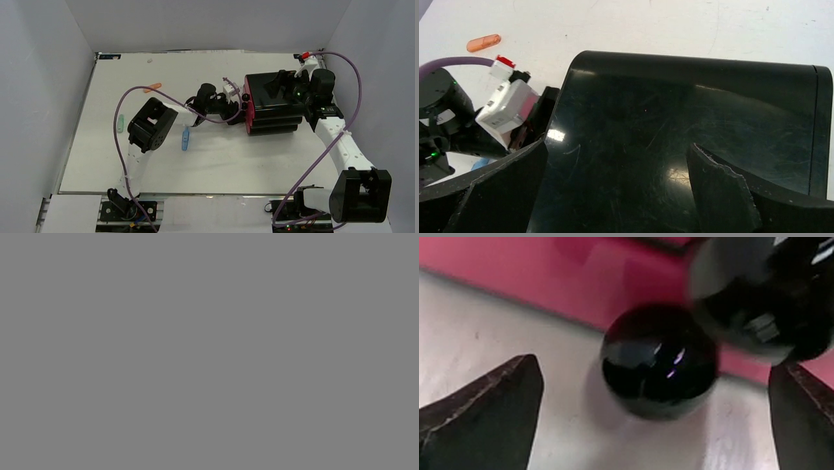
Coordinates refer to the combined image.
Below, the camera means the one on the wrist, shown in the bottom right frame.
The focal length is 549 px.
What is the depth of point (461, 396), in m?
0.111
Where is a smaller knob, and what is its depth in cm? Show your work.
Location: (659, 363)
Edges: (619, 316), (695, 407)
Span in the image = √((695 − 619)² + (407 − 316)²) = 119 px
Actual span ≈ 3.0 cm
Depth = focal length × actual span / span in the image = 549 × 3.0 / 119 = 13.8 cm
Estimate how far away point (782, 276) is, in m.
0.086
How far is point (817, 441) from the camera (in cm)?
9.8
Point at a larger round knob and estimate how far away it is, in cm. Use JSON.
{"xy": [782, 265], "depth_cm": 8.5}
